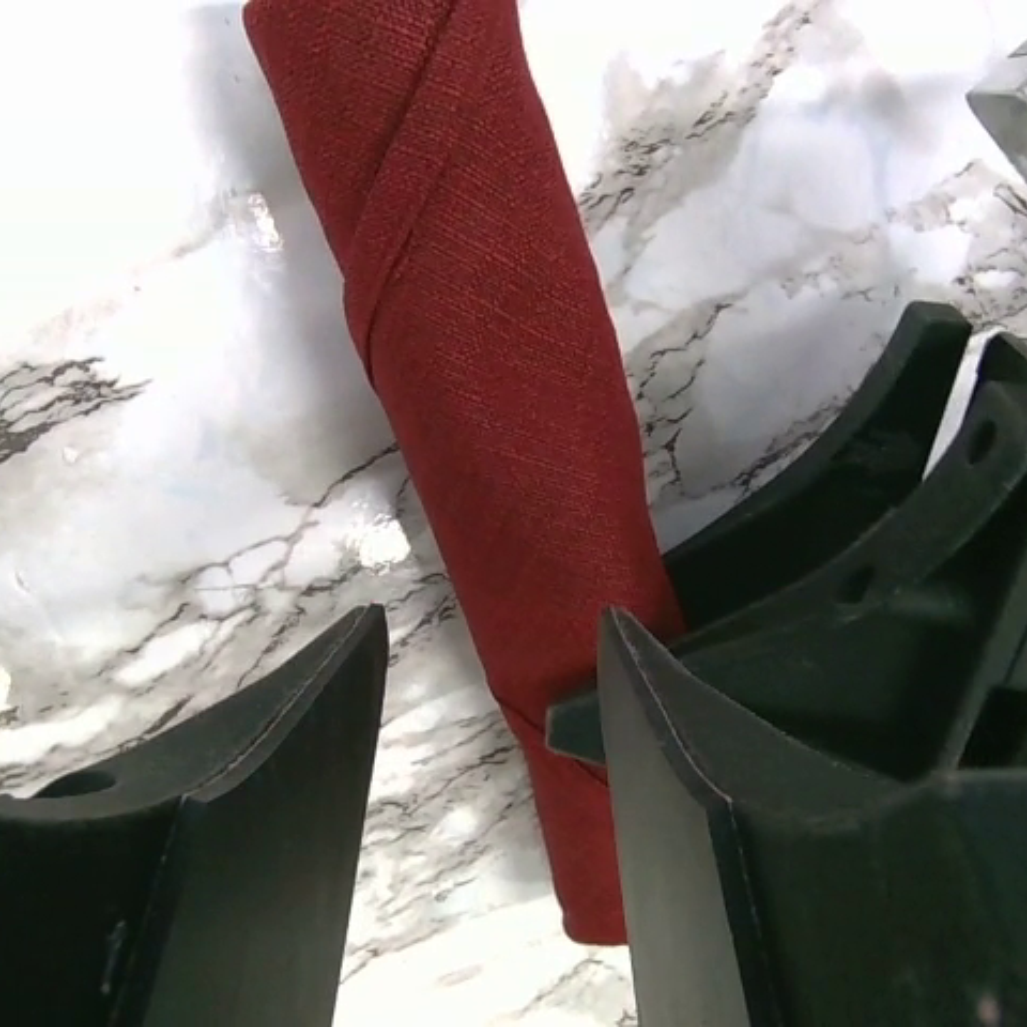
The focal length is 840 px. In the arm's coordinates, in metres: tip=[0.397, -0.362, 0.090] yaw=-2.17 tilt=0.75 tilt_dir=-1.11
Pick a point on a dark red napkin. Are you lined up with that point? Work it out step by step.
Dark red napkin: at (407, 101)
Where the gripper would land, going straight down: (388, 540)
Gap right in the image: about -0.004 m
Gap up in the image: about 0.092 m
Image right, in the arm's axes = (cos(yaw), sin(yaw)) = (cos(-2.17), sin(-2.17)) = (-0.564, -0.826)
Image up, in the arm's axes = (-sin(yaw), cos(yaw)) = (0.826, -0.564)
Move = gap right * image right + gap up * image up = -0.004 * (-0.564, -0.826) + 0.092 * (0.826, -0.564) = (0.078, -0.049) m
Goal = tip + move = (0.397, -0.362) + (0.078, -0.049) = (0.475, -0.411) m
Distance to move = sqrt(0.078^2 + (-0.049)^2) = 0.092 m
Lined up (within 0.02 m)? 0.092 >= 0.02, so no
